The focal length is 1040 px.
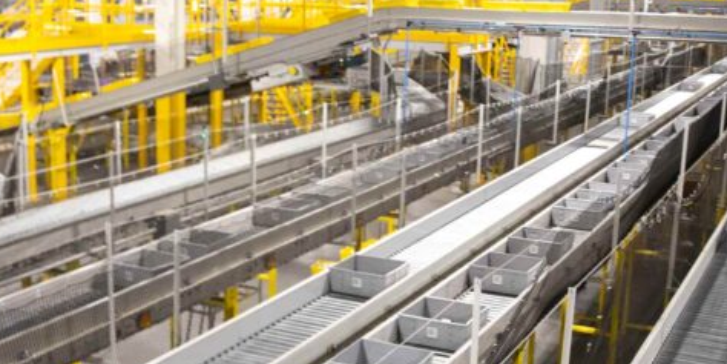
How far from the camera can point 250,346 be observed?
7.76 metres

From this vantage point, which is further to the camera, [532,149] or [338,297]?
[532,149]

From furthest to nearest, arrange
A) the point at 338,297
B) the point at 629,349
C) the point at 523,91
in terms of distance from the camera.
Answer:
the point at 523,91 → the point at 629,349 → the point at 338,297

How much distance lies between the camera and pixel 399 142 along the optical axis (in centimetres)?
1500

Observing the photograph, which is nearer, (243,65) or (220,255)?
(220,255)

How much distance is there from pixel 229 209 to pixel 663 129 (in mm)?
7611

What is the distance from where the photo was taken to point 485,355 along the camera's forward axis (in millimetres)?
7691

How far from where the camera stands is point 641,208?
12.8 metres

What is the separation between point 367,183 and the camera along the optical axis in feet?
42.2

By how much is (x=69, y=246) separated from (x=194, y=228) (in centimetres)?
145

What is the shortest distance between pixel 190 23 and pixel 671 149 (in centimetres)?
1166

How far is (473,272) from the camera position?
9.20m

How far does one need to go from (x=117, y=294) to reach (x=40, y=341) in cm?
88

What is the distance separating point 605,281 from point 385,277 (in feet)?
6.02

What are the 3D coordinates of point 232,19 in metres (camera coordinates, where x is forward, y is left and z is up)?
(25.03, 3.14, 3.87)

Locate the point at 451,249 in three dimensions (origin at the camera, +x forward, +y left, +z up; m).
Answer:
(10.16, -0.85, -0.66)

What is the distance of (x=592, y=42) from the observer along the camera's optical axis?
26.0 meters

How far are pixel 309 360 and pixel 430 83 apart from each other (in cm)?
1844

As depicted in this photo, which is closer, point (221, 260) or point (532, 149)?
point (221, 260)

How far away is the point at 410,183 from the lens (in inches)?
520

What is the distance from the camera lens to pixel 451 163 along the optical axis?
14.5 metres

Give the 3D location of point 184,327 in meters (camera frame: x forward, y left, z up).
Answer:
(11.92, 2.07, -1.68)

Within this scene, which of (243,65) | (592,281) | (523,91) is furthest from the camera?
(523,91)
